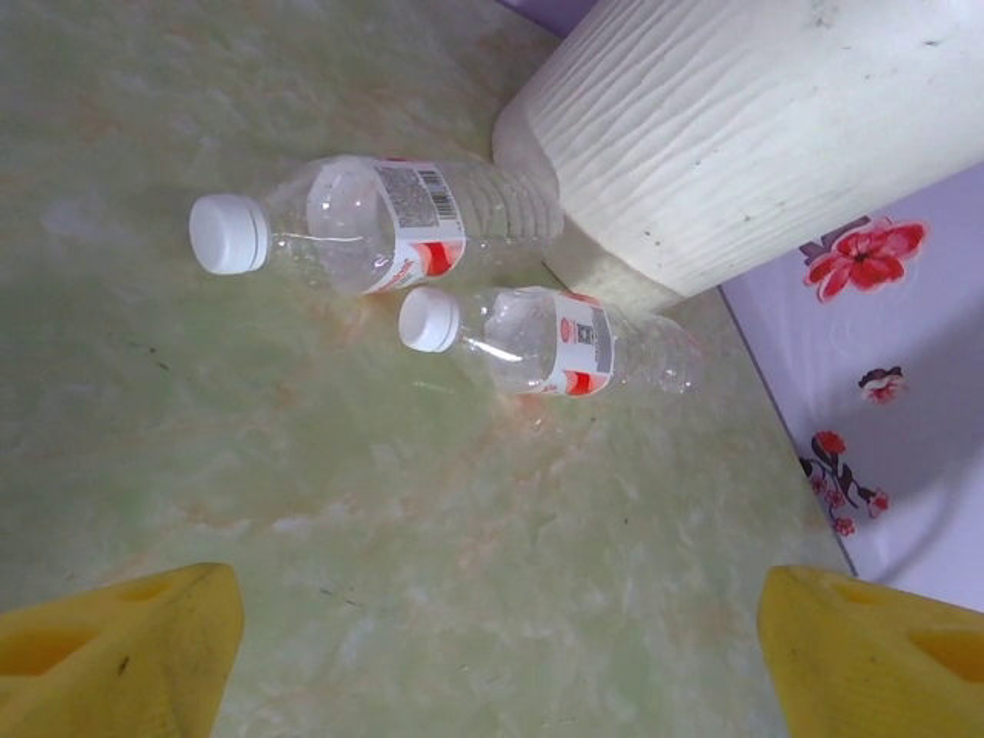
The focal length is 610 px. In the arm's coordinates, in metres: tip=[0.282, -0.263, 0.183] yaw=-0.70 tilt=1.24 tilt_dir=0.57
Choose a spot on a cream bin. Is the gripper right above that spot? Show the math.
Cream bin: pixel (738, 140)
Spot straight below the gripper: (167, 673)
Error right in the image ≈ 0.174 m
Error up in the image ≈ 0.276 m
Image right, in the arm's axes = (cos(yaw), sin(yaw)) = (cos(-0.70), sin(-0.70)) = (0.765, -0.644)
Image up, in the arm's axes = (-sin(yaw), cos(yaw)) = (0.644, 0.765)
Move = error right × image right + error up × image up = 0.174 × (0.765, -0.644) + 0.276 × (0.644, 0.765) = (0.311, 0.099) m
Target = tip + move = (0.282, -0.263) + (0.311, 0.099) = (0.593, -0.164) m
Length of the move = √(0.311² + 0.099²) = 0.326 m
Lined up (within 0.02 m)? 0.326 ≥ 0.02, so no
